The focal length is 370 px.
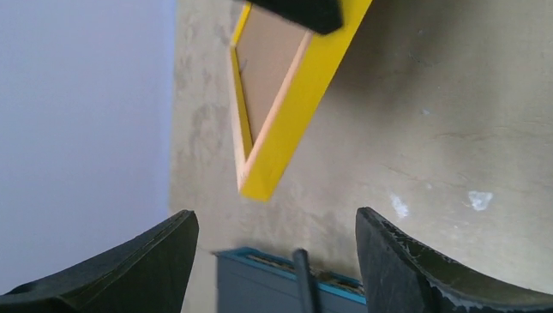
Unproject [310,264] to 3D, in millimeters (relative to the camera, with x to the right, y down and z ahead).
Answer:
(38, 118, 400)

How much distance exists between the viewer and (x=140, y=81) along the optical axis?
0.66 m

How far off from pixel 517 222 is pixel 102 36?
25.10 inches

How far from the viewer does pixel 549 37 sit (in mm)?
243

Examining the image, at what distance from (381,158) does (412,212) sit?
5.7cm

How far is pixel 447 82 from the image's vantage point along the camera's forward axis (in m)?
0.30

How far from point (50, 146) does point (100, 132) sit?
0.07 metres

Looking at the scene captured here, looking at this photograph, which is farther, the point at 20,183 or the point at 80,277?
the point at 20,183

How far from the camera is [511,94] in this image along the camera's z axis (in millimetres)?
260

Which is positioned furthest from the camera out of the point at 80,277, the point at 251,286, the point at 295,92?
the point at 251,286

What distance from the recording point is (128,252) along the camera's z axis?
0.10 m

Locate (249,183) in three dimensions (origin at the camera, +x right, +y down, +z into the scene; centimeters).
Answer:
(-1.6, 1.6, 22.0)

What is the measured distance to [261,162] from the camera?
0.21 metres

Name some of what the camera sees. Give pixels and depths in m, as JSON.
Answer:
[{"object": "thin black rod", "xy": [308, 299], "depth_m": 0.334}]

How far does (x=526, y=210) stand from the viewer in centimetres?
25.0

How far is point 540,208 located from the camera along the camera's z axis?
244 mm

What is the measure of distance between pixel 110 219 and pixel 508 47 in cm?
61.1

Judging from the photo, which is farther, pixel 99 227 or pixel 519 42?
pixel 99 227
